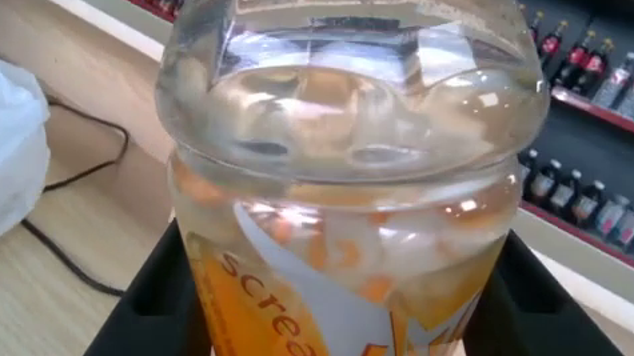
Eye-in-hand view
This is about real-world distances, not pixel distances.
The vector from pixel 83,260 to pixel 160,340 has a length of 344 mm.
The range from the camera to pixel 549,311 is 82 mm.
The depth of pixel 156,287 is 85 mm.
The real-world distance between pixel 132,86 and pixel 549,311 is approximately 611 mm.
